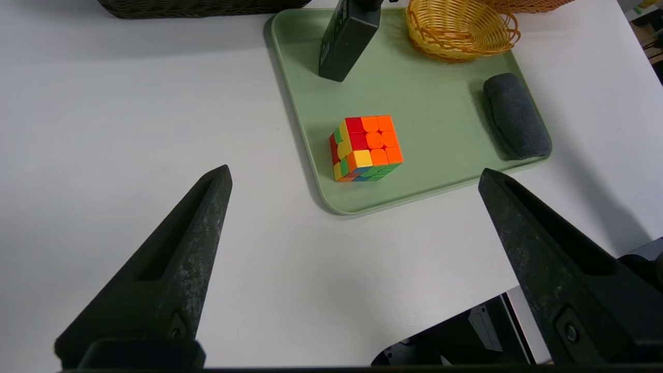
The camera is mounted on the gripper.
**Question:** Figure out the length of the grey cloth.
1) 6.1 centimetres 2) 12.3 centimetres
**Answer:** 2

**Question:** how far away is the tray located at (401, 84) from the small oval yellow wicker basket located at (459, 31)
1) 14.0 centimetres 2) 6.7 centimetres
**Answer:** 1

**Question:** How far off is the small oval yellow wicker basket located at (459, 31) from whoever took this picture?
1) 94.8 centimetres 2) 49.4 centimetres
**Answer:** 2

